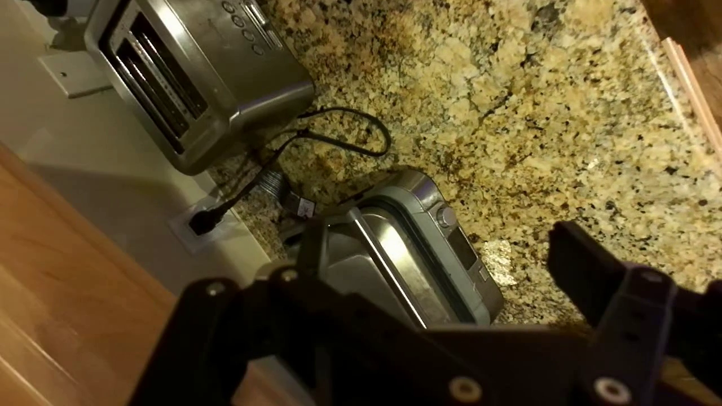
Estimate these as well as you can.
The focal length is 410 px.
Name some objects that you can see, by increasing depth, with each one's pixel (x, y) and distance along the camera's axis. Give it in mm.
1. silver toaster: [211, 82], 533 mm
2. silver toaster: [397, 243], 598 mm
3. black power cord: [203, 221], 677 mm
4. white wall outlet: [193, 243], 678 mm

